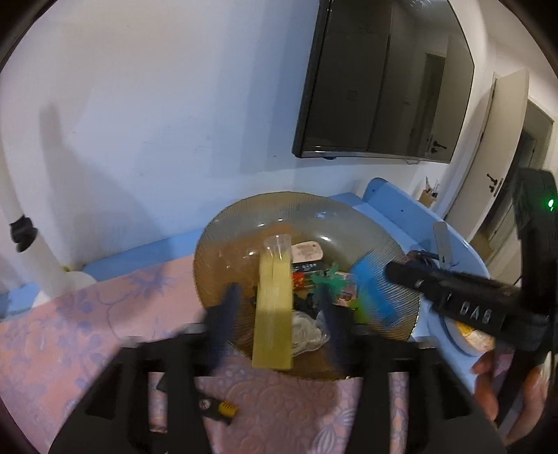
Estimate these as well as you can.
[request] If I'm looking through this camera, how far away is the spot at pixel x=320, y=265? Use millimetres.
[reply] About 303 mm.
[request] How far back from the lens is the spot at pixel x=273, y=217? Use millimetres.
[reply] About 307 mm.
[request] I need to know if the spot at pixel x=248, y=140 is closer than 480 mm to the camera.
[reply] Yes.
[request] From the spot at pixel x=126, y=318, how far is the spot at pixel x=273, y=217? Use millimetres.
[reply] About 241 mm.
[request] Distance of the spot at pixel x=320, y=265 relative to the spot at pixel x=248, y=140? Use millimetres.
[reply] About 218 mm.
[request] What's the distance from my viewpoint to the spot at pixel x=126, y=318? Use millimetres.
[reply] About 192 mm.
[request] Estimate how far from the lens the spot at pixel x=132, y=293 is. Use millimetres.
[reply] About 216 mm.
